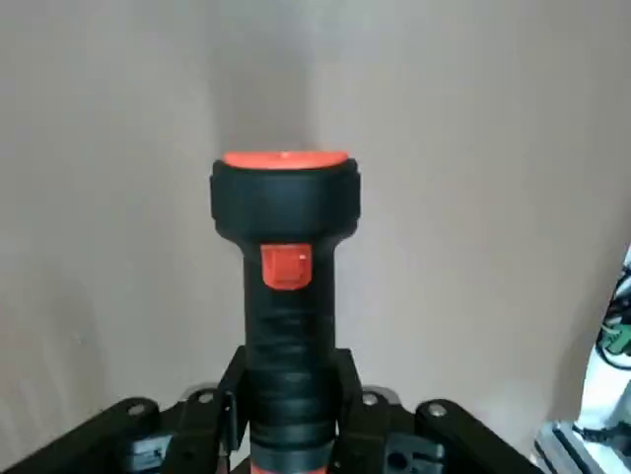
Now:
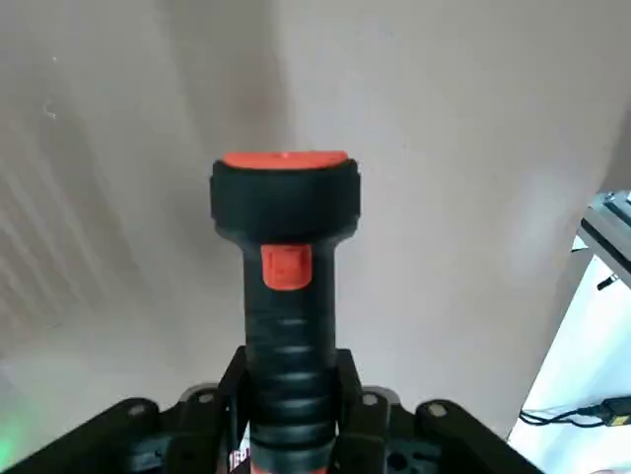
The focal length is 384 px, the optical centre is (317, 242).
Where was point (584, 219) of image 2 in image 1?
[536, 441]
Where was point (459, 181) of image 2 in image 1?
hidden
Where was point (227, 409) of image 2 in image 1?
on the gripper
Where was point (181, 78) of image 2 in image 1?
[193, 317]
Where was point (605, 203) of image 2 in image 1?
[553, 429]
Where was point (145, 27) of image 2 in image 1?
[171, 283]
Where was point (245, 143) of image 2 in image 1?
hidden
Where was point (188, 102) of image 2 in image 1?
[196, 334]
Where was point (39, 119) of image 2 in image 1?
[66, 337]
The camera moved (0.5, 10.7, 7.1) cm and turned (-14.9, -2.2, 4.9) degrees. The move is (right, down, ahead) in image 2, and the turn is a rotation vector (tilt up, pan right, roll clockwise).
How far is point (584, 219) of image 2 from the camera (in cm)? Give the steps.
In image 1: (536, 441)
Lens distortion: small
Without the rotation = (536, 441) rotated by (14.9, 2.2, -4.9) degrees = (547, 312)
Disparity in y = 312 - 219 = 93 px
Pixels from centre = 312 - 242 = 70 px
Depth = (focal length * move down - pixels from centre * move ahead) / disparity = (384 * 10.7 - 70 * 7.1) / 93 = (4108.8 - 497) / 93 = 3611.8 / 93 = 38.8 cm
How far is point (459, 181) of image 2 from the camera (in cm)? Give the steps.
In image 1: hidden, so can't triangulate
Estimated depth ≈ 35.1 cm
